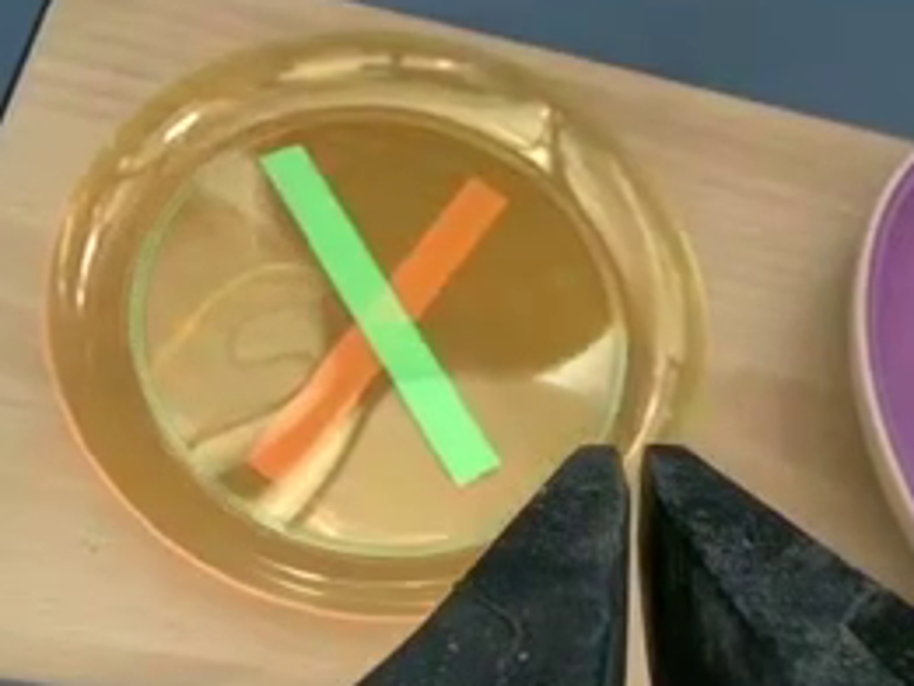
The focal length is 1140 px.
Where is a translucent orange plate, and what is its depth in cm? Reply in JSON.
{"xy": [257, 439], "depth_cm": 26.2}
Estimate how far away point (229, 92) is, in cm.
29.4
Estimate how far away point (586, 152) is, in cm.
31.4
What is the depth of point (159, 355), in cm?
26.4
